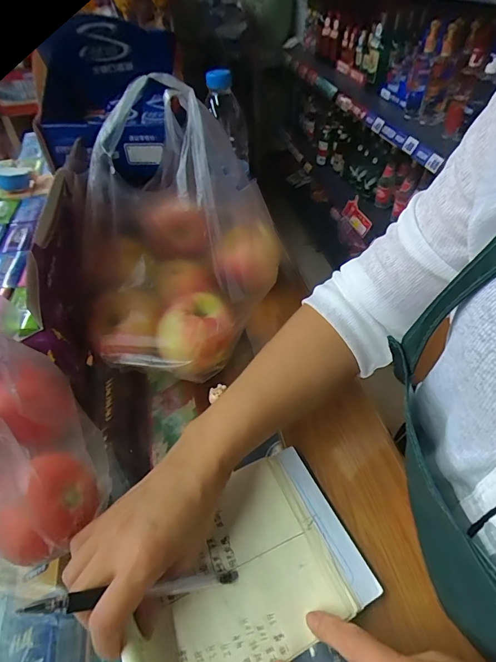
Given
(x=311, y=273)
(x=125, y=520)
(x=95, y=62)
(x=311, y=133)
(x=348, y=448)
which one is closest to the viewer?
(x=125, y=520)

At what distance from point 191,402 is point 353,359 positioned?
23.5 centimetres

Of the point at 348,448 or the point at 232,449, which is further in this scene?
the point at 348,448

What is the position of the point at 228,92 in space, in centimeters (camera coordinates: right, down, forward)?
(-2.5, -30.6, 48.7)

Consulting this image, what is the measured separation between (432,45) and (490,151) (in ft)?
4.610

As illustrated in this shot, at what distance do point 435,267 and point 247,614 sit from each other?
11.02 inches

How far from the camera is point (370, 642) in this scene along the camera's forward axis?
22.8cm

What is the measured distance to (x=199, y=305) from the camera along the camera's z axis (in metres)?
0.394

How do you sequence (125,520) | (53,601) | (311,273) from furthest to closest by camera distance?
(311,273) → (125,520) → (53,601)

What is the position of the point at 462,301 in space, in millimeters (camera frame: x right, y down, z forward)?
(112, -15, 197)

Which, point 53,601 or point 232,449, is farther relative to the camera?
point 232,449

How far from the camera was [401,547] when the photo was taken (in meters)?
0.306

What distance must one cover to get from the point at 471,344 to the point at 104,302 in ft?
1.156

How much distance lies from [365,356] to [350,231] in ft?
5.566

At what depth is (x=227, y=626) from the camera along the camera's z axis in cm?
26.5

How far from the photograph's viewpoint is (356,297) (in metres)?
0.321

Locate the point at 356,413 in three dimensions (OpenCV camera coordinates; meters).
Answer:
(0.110, 0.083, 0.386)

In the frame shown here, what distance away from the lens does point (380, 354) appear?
338 mm

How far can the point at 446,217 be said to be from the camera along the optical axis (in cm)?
25.5

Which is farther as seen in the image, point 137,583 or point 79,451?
point 79,451

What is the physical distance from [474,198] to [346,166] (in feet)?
6.169

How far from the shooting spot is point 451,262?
263mm

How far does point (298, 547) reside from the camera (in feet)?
0.978
